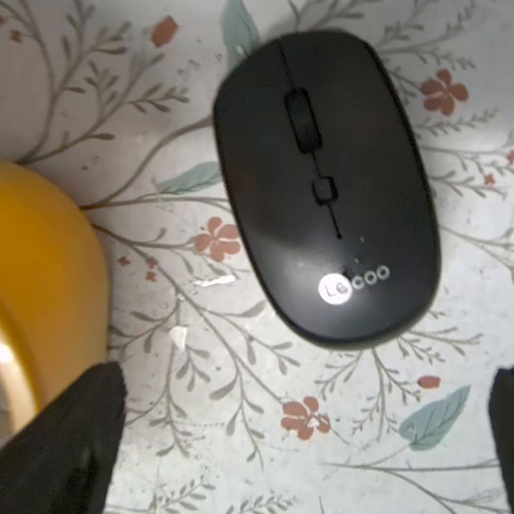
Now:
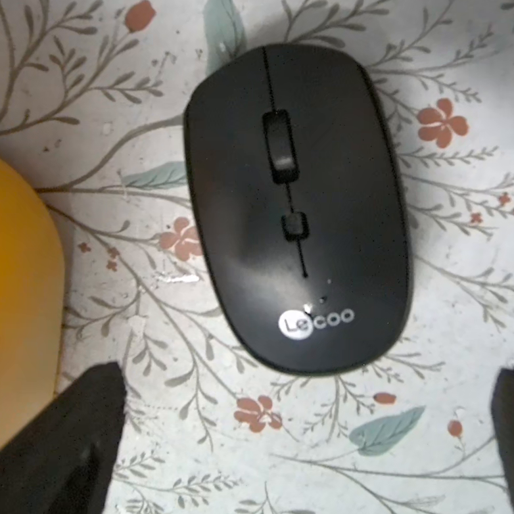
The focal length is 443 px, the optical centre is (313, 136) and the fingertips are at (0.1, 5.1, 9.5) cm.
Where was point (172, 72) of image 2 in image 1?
[196, 78]
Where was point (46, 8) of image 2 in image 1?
[81, 36]
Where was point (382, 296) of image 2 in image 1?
[413, 247]
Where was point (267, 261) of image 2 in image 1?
[302, 230]
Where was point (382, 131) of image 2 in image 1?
[393, 98]
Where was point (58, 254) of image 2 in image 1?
[101, 270]
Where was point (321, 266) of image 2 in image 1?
[353, 225]
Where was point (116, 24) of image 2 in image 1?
[144, 42]
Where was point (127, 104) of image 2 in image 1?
[157, 113]
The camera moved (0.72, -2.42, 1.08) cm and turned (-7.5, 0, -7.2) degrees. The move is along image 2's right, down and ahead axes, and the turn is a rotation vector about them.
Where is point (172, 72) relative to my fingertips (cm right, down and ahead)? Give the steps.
In image 1: (196, 78)
Lens distortion: small
Corrected for the turn = (196, 78) rotated by (7.5, 0, 7.2) degrees = (205, 3)
Parallax in y = 3 − 72 = -69 px
Pixels from centre = 3 − 136 = -133 px
Depth = (focal length × move down − pixels from centre × move ahead) / parallax = (443 × (-2.42) − (-133) × 1.08) / (-69) = (-1072.06 − (-143.64)) / (-69) = -928.42 / (-69) = 13.5 cm
Right of the camera = (x − centre x) × depth / focal length = (172 − 313) × 13.5 / 443 = -4.3 cm
Down from the camera = (y − centre y) × depth / focal length = (72 − 136) × 13.5 / 443 = -2.0 cm
From the fingertips = (right, down, depth) − fingertips = (-4.3, -2.0, 13.5) − (0.1, 5.1, 9.5) = (-4.4, -7.1, 4.0) cm
Would the fingertips close on that exact spot? no
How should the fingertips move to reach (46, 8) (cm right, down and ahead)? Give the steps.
In image 1: (81, 36)
Lens distortion: small
Corrected for the turn = (81, 36) rotated by (7.5, 0, 7.2) degrees = (90, -57)
Parallax in y = -57 − 8 = -65 px
Pixels from centre = -57 − 136 = -193 px
Depth = (focal length × move down − pixels from centre × move ahead) / parallax = (443 × (-2.42) − (-193) × 1.08) / (-65) = (-1072.06 − (-208.44)) / (-65) = -863.62 / (-65) = 13.3 cm
Right of the camera ≈ -8.0 cm
Down from the camera ≈ -3.6 cm
From the fingertips = (right, down, depth) − fingertips = (-8.0, -3.6, 13.3) − (0.1, 5.1, 9.5) = (-8.1, -8.7, 3.8) cm
Would the fingertips close on that exact spot? no
